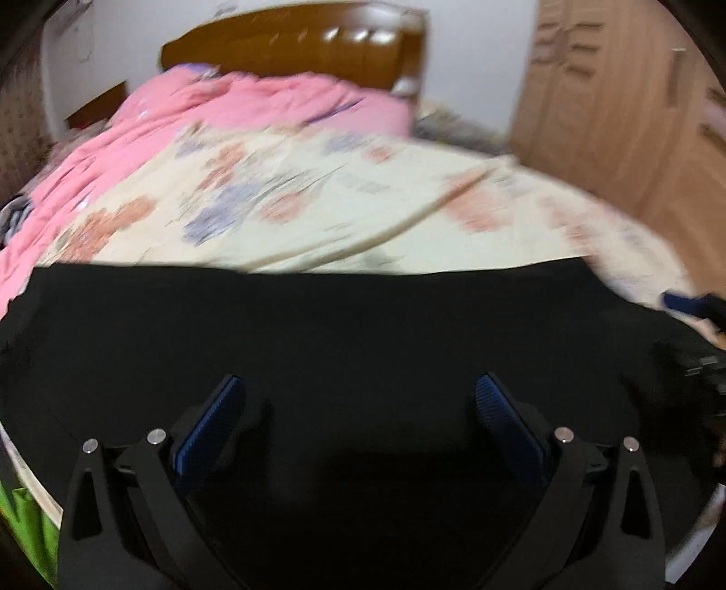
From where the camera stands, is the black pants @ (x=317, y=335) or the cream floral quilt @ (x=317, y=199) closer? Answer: The black pants.
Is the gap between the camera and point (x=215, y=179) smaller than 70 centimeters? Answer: yes
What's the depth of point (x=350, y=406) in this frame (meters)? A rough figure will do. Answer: That's 0.14 meters.
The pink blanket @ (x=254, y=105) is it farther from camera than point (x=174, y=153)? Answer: yes
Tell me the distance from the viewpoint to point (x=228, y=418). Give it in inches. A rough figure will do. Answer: Maybe 4 inches.
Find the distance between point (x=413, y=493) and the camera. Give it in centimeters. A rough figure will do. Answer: Somewhere near 11 centimeters.
